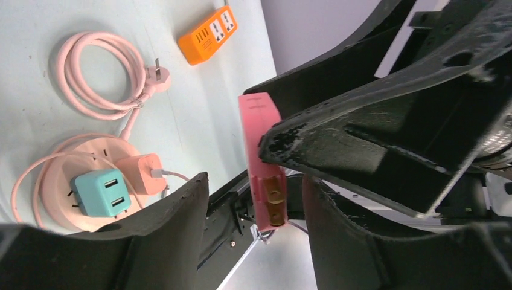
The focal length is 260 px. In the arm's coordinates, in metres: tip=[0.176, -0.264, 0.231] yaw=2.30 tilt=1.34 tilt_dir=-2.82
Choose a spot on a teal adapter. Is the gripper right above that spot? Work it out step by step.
Teal adapter: pixel (98, 187)
Where the gripper would land: (255, 178)
Offset right in the image ~ -0.002 m
Offset up in the image ~ 0.001 m
Image right, in the arm's axes = (cos(yaw), sin(yaw)) = (cos(2.30), sin(2.30)) = (-0.666, 0.746)
Image up, in the arm's axes = (-sin(yaw), cos(yaw)) = (-0.746, -0.666)
Move = offset right * image right + offset up * image up = -0.002 * (-0.666, 0.746) + 0.001 * (-0.746, -0.666) = (0.001, -0.002) m
Target = tip + move = (0.176, -0.264) + (0.001, -0.002) = (0.177, -0.266) m
Length of the move = sqrt(0.001**2 + (-0.002)**2) = 0.002 m
Lined up (within 0.02 m)? 0.002 < 0.02, so yes
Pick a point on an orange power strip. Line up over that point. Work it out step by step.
Orange power strip: pixel (201, 41)
Where the gripper would land: (255, 178)
Offset right in the image ~ 0.150 m (measured parallel to the ground, though from here the point appears left of the landing spot)
Offset up in the image ~ 0.252 m
Image right, in the arm's axes = (cos(yaw), sin(yaw)) = (cos(2.30), sin(2.30)) = (-0.666, 0.746)
Image up, in the arm's axes = (-sin(yaw), cos(yaw)) = (-0.746, -0.666)
Move = offset right * image right + offset up * image up = 0.150 * (-0.666, 0.746) + 0.252 * (-0.746, -0.666) = (-0.288, -0.056) m
Target = tip + move = (0.176, -0.264) + (-0.288, -0.056) = (-0.112, -0.320) m
Length of the move = sqrt((-0.288)**2 + (-0.056)**2) = 0.293 m
Lined up already (within 0.02 m)? 0.293 >= 0.02, so no
